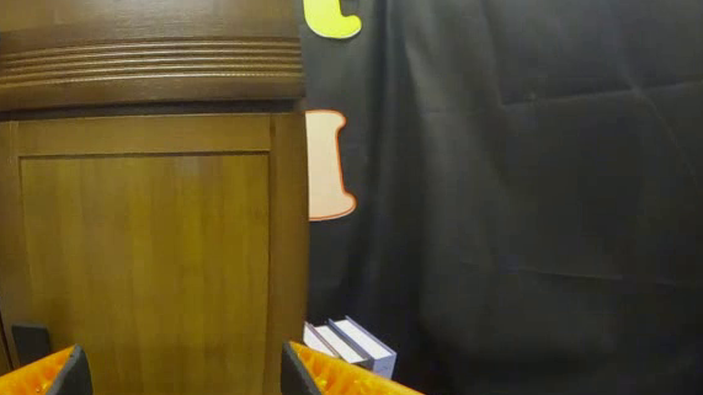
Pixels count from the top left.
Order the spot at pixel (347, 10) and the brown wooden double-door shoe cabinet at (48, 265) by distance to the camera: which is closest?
brown wooden double-door shoe cabinet at (48, 265)
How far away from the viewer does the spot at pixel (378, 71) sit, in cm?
115.5
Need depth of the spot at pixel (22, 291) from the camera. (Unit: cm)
23.6
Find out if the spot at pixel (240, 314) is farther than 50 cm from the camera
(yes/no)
no
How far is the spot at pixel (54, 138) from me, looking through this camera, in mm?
238
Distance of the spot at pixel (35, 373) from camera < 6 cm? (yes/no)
no
